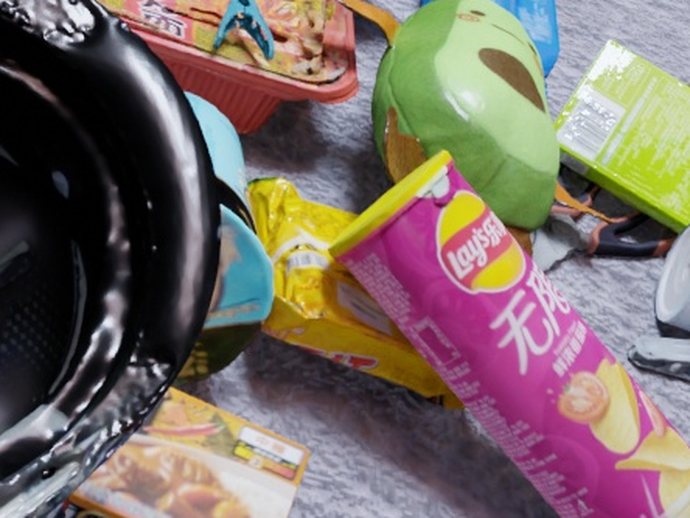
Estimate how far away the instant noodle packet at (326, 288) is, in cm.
70.7
